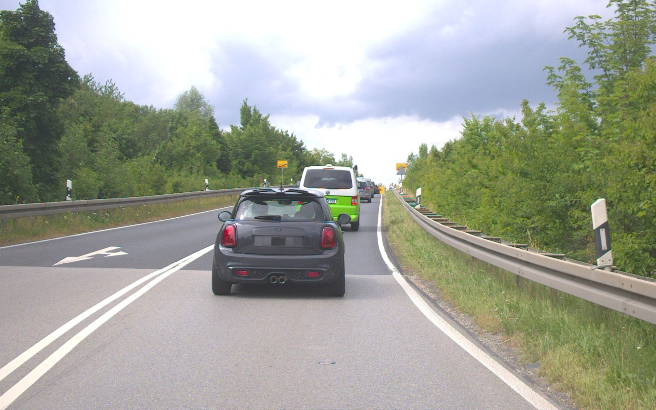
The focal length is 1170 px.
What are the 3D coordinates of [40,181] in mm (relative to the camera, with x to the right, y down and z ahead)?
(-8304, -570, 34088)

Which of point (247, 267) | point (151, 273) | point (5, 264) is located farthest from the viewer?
point (5, 264)

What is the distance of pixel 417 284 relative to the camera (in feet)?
57.2

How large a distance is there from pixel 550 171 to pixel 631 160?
149 inches

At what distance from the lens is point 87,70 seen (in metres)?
37.0

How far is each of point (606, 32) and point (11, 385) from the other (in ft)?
41.0

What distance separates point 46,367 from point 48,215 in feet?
66.2

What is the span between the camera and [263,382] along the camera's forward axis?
29.2ft

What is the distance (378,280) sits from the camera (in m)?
18.0

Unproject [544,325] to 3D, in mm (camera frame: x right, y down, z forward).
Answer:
(2019, 1144, 10820)

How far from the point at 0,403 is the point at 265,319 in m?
5.12

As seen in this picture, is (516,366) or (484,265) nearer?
(516,366)

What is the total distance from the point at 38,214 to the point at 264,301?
14.4 meters

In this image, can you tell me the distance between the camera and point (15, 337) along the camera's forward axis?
11320 millimetres

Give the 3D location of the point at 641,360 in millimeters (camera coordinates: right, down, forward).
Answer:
(2221, 1114, 8236)

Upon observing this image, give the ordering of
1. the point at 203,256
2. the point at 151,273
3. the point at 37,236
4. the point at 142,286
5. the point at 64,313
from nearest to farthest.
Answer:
the point at 64,313, the point at 142,286, the point at 151,273, the point at 203,256, the point at 37,236

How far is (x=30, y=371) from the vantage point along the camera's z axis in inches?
367

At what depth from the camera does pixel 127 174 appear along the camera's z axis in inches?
1724

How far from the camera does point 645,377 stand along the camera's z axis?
26.7 ft

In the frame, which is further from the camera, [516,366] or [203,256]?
[203,256]

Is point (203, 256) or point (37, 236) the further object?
point (37, 236)

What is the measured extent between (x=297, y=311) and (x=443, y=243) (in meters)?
11.6

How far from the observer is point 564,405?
7995 millimetres
